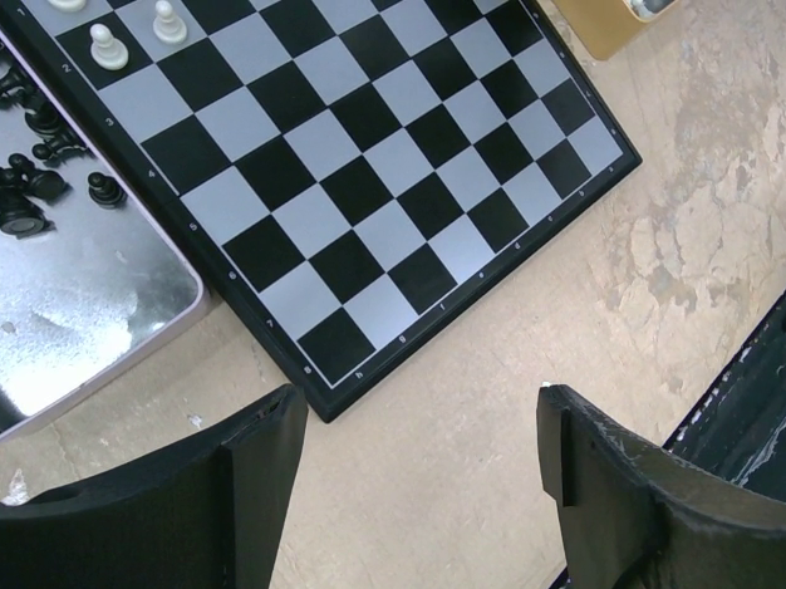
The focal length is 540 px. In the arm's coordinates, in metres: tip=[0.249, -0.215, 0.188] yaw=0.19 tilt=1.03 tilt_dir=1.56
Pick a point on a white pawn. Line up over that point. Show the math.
White pawn: at (109, 53)
Spot straight below the gripper: (346, 395)
Error right in the picture ≈ -0.127 m
Error up in the picture ≈ 0.167 m
Picture right, in the arm's axes = (cos(yaw), sin(yaw)) = (cos(0.19), sin(0.19)) = (0.982, 0.189)
Picture up, in the arm's axes = (-sin(yaw), cos(yaw)) = (-0.189, 0.982)
Move = error right * picture right + error up * picture up = -0.127 * (0.982, 0.189) + 0.167 * (-0.189, 0.982) = (-0.156, 0.140) m
Goal = tip + move = (0.249, -0.215) + (-0.156, 0.140) = (0.093, -0.075) m
Distance to move = sqrt((-0.156)^2 + 0.140^2) = 0.210 m
Already lined up (within 0.02 m)? 0.210 >= 0.02, so no
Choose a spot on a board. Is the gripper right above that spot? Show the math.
Board: at (360, 145)
Spot straight below the gripper: (346, 395)
Error right in the picture ≈ 0.001 m
Error up in the picture ≈ 0.143 m
Picture right, in the arm's axes = (cos(yaw), sin(yaw)) = (cos(0.19), sin(0.19)) = (0.982, 0.189)
Picture up, in the arm's axes = (-sin(yaw), cos(yaw)) = (-0.189, 0.982)
Move = error right * picture right + error up * picture up = 0.001 * (0.982, 0.189) + 0.143 * (-0.189, 0.982) = (-0.026, 0.141) m
Goal = tip + move = (0.249, -0.215) + (-0.026, 0.141) = (0.223, -0.074) m
Distance to move = sqrt((-0.026)^2 + 0.141^2) = 0.143 m
Lined up (within 0.02 m)? 0.143 >= 0.02, so no
